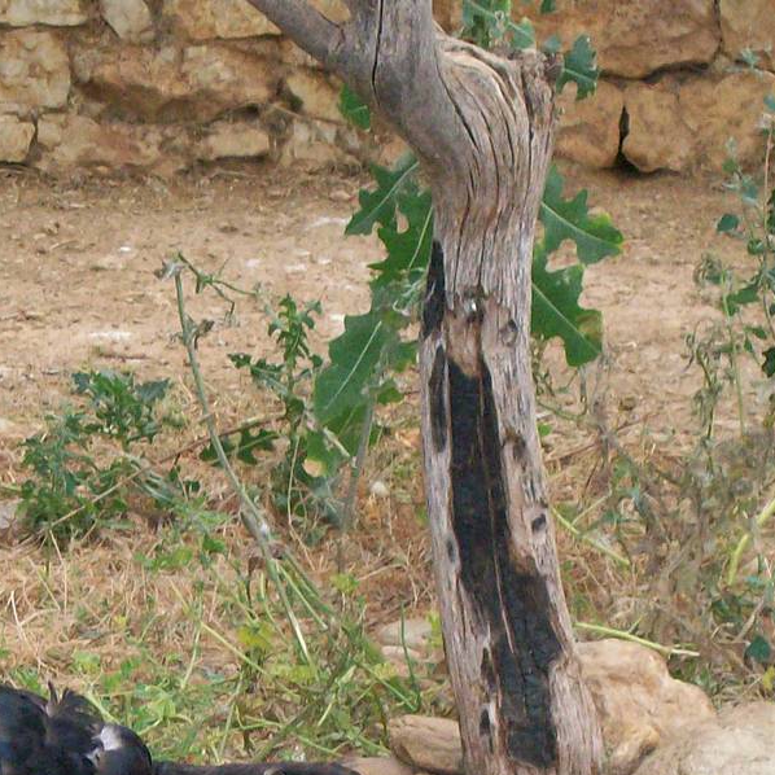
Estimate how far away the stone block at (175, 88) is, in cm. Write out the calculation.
Opposite edges: (77, 84), (277, 81)
True span ≈ 31.7 cm
Apparent span = √((277 - 77)² + (84 - 81)²) = 200 px
Focal length ≈ 5210 px
Depth = focal length × true span / apparent span = 5210 × 31.7 / 200 = 825.8 cm
